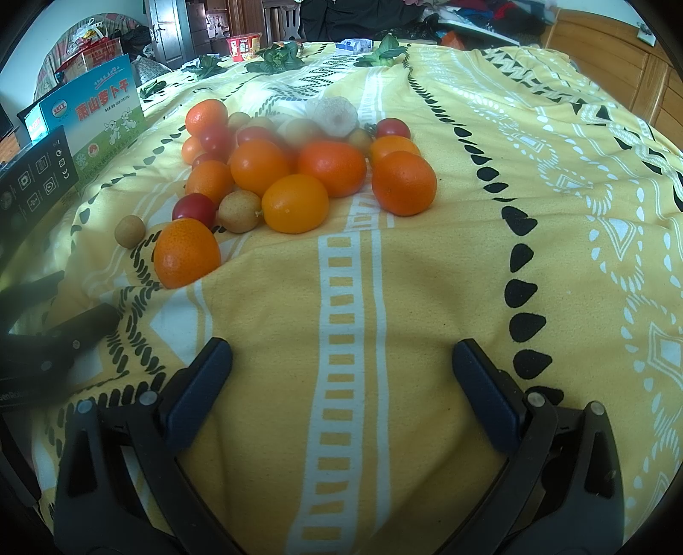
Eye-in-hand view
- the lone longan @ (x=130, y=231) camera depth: 13 centimeters
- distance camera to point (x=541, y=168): 16 centimeters
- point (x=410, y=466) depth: 7 centimeters
